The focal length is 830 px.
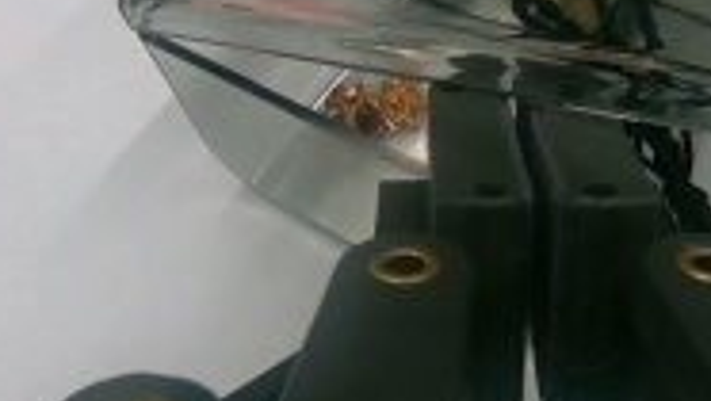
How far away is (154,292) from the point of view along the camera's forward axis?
0.166 m

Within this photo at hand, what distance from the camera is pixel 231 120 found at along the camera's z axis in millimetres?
144

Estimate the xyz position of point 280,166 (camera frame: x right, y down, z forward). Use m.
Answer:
(-0.013, -0.006, 0.148)

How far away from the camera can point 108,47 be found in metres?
0.203

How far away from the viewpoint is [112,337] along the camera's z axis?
16.3 centimetres

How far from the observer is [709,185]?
0.504 feet

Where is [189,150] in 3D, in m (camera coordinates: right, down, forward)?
(-0.035, -0.011, 0.182)

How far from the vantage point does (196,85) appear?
0.140m

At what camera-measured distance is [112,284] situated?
0.553 feet

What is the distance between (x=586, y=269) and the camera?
7.8 cm

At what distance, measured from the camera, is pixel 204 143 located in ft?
0.542
